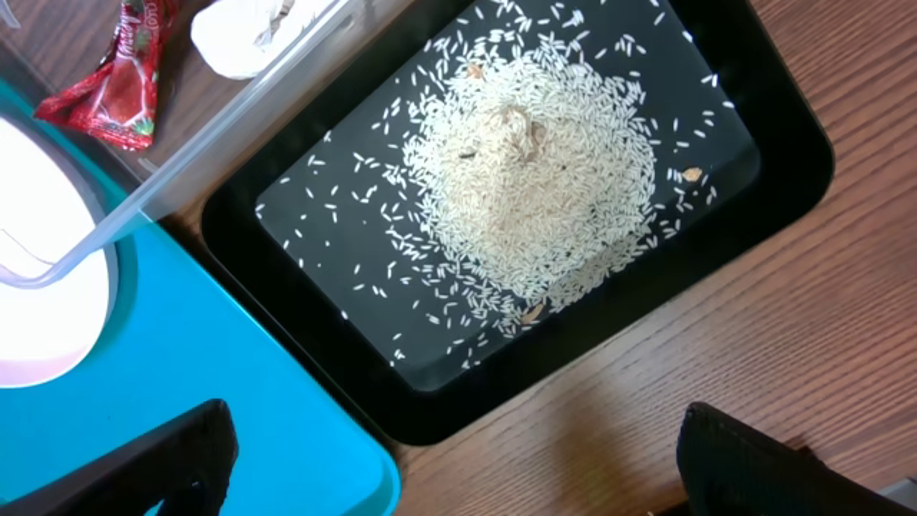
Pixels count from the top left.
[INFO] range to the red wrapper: 250 mm
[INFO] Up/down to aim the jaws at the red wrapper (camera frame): Up
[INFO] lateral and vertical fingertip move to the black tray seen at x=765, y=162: 166 mm right; 14 mm up
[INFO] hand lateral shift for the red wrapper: 190 mm left
